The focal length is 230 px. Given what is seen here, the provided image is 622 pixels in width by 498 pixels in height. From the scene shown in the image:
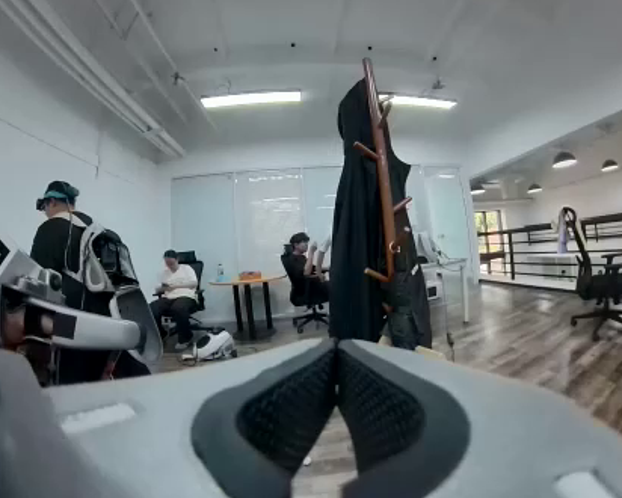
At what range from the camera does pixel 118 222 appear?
8.439ft

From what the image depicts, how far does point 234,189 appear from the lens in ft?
11.753

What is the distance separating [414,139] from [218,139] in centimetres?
367.5

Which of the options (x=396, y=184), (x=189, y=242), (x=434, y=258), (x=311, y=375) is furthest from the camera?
(x=189, y=242)

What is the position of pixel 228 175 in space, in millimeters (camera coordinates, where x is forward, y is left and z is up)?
(3590, 1379, 1196)

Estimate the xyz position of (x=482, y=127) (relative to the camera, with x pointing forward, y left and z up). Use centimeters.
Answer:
(335.0, -329.1, 232.1)

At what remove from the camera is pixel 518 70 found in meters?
2.018

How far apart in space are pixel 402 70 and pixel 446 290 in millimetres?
3831

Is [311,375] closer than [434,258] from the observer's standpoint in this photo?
Yes

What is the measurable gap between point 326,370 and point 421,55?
14.078 ft

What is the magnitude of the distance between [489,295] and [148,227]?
5533 mm

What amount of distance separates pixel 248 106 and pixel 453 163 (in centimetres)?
406.6

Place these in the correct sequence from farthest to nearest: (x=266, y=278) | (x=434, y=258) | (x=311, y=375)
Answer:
(x=266, y=278) → (x=434, y=258) → (x=311, y=375)

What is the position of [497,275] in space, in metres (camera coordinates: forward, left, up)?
(3.594, -3.559, -0.573)

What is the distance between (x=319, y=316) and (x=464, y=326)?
6.048ft

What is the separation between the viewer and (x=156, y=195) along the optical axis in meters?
3.470

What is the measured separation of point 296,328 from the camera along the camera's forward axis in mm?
3088

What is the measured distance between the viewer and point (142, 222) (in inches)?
120.99

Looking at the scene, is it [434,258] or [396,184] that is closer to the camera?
[396,184]

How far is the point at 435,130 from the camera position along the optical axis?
3797 mm

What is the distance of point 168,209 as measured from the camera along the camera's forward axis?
3.532m

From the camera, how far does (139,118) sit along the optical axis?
234.6 centimetres

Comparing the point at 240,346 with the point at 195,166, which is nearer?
the point at 240,346
